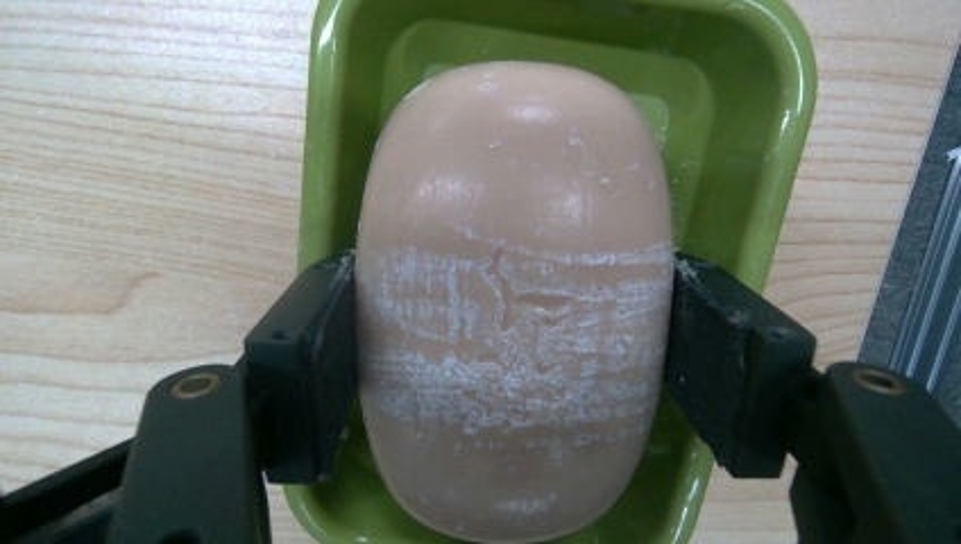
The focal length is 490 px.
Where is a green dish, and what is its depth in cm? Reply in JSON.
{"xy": [708, 60], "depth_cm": 10.4}
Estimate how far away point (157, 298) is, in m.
0.14
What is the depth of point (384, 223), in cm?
7.6
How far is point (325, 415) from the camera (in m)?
0.07
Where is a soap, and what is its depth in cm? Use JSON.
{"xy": [515, 250], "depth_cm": 7.3}
